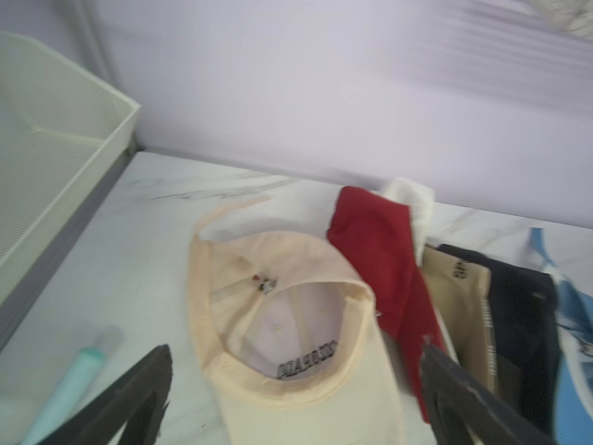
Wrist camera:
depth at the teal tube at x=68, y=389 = 23 centimetres
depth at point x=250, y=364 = 30 centimetres
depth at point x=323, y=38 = 34 centimetres
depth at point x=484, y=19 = 31 centimetres
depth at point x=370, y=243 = 27 centimetres
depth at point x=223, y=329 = 31 centimetres
